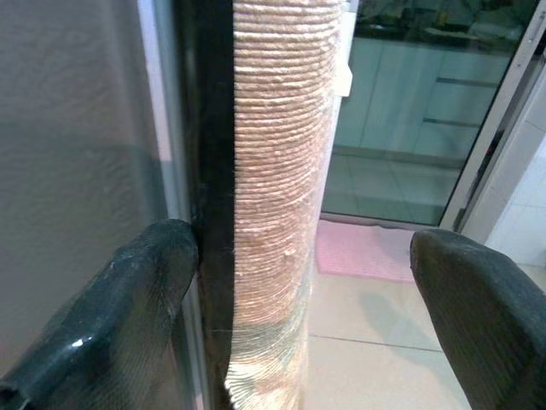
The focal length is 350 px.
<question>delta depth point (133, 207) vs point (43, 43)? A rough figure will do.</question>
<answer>2 cm</answer>
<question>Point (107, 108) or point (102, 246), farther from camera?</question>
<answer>point (102, 246)</answer>
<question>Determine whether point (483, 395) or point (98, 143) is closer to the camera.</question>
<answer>point (483, 395)</answer>
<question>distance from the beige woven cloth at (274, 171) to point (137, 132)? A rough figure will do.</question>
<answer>4 cm</answer>
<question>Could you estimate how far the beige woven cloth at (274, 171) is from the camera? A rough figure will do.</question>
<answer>8 cm</answer>
